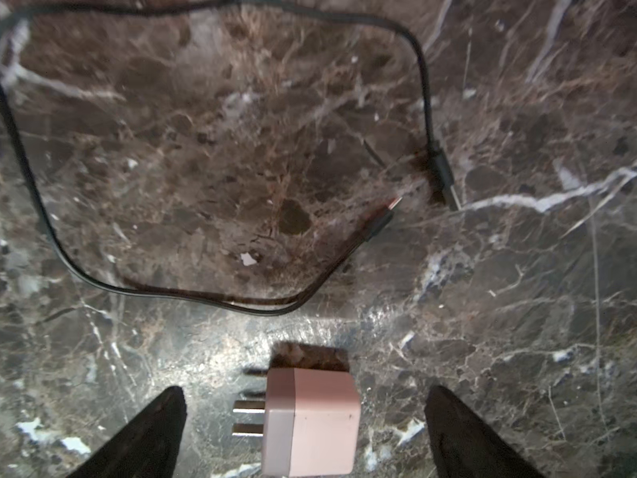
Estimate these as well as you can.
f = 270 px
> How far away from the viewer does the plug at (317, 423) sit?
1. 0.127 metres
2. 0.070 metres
1
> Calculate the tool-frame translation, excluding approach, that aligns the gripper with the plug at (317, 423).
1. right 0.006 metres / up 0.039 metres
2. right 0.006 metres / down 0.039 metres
2
